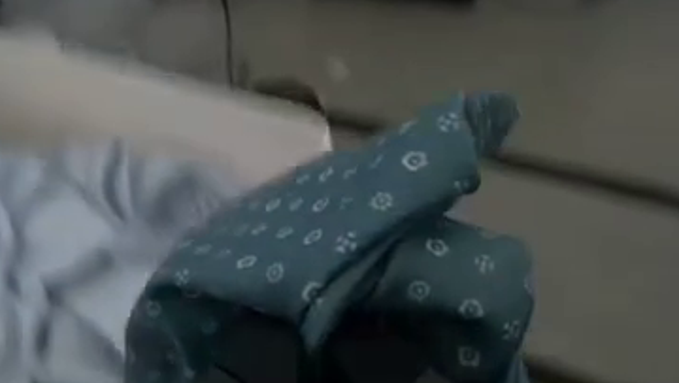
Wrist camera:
- Can you tell me which is farther away, the teal cloth at (x=359, y=249) or point (x=363, y=121)?
- Point (x=363, y=121)
- Depth estimate for point (x=331, y=78), please.
- 80.7 inches
- Need to know the nearer one: point (x=4, y=16) or point (x=253, y=174).
- Point (x=253, y=174)
- Straight-line distance, point (x=363, y=121) to the teal cloth at (x=359, y=249)?
- 72.6 inches
- does point (x=308, y=82) sit closer to the lens than point (x=451, y=359) does
(Y/N)
- N
